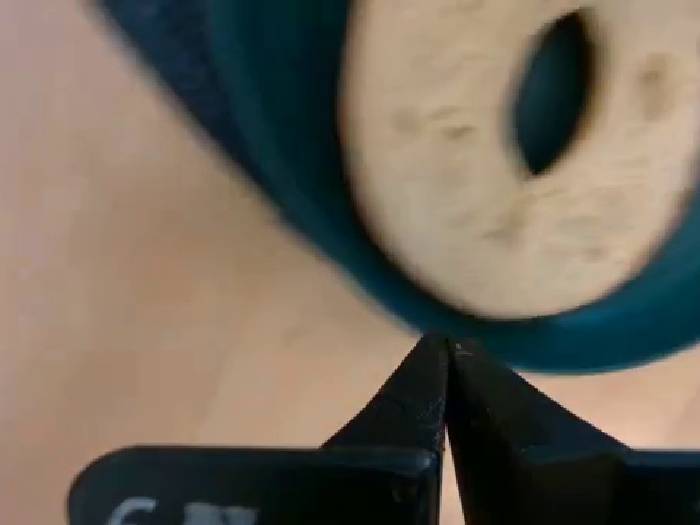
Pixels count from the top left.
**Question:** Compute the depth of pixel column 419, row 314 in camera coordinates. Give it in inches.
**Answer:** approximately 5.3 inches

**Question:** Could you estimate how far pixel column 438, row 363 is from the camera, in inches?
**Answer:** approximately 3.3 inches

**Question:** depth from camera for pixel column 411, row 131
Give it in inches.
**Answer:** approximately 4.5 inches

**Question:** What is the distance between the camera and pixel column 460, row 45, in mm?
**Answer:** approximately 109 millimeters

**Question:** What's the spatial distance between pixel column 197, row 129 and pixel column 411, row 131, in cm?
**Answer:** approximately 5.2 centimeters

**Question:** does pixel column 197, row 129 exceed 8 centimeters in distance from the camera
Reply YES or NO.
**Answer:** YES

